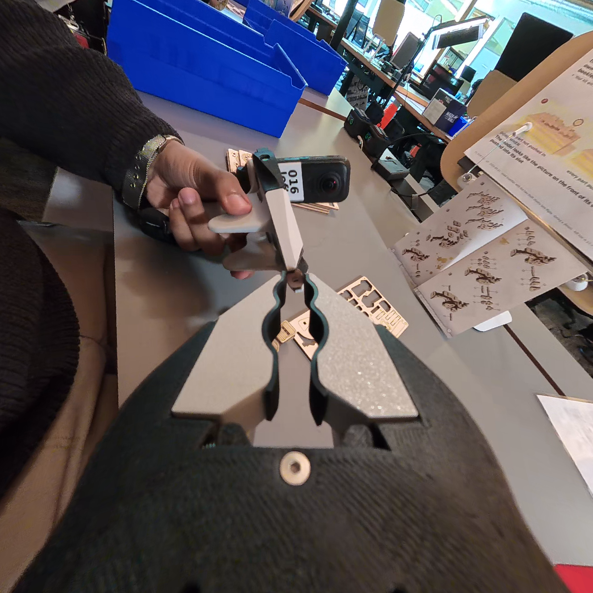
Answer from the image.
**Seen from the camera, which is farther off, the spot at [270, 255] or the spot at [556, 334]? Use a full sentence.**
In terms of distance to the camera, between the spot at [270, 255] and the spot at [556, 334] the larger belongs to the spot at [556, 334].

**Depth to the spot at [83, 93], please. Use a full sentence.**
The spot at [83, 93] appears at a camera distance of 20 cm.

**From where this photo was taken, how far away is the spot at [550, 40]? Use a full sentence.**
The picture puts the spot at [550, 40] at a depth of 120 cm.

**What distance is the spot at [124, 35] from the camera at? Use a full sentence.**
The estimated depth of the spot at [124, 35] from the camera is 33 cm.

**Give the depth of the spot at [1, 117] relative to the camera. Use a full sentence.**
Measured from the camera, the spot at [1, 117] is 20 cm away.

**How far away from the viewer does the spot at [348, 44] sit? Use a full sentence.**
Looking through the camera, the spot at [348, 44] is about 232 cm away.

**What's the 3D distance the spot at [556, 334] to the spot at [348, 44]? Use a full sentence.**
The segment joining the spot at [556, 334] and the spot at [348, 44] has a length of 338 cm.

